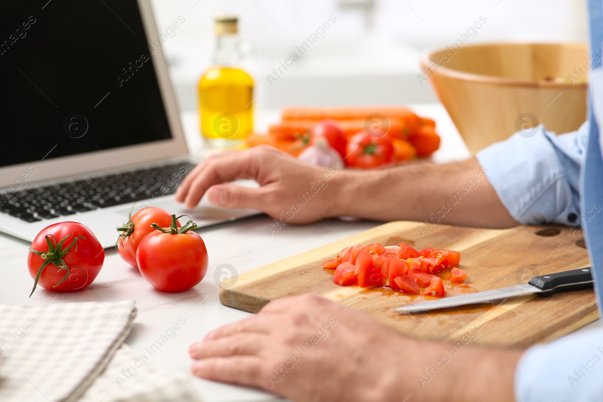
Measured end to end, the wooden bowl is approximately 0.8 feet.
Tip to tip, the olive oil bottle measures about 0.7 feet.
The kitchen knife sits 3.0 feet from the camera.
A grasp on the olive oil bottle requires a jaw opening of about 0.3 feet.
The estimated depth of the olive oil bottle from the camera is 5.0 feet.
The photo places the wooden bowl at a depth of 4.1 feet.
